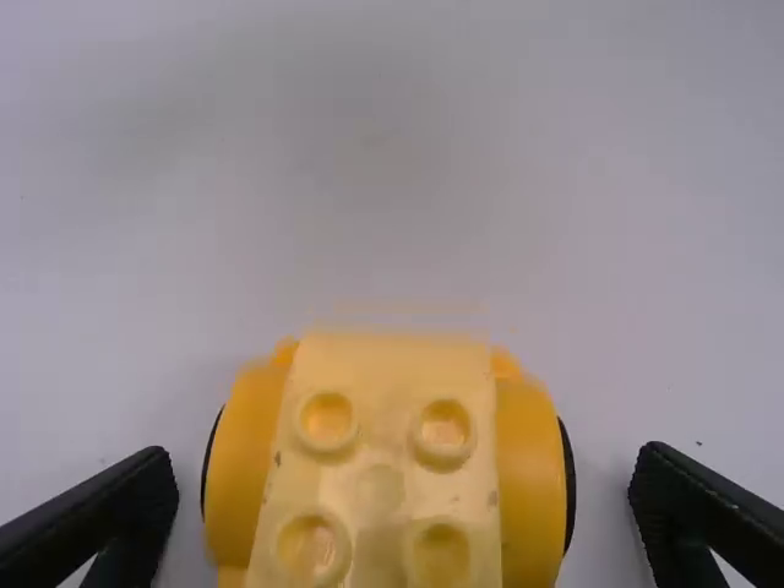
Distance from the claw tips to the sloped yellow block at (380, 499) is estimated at 3.3 centimeters.
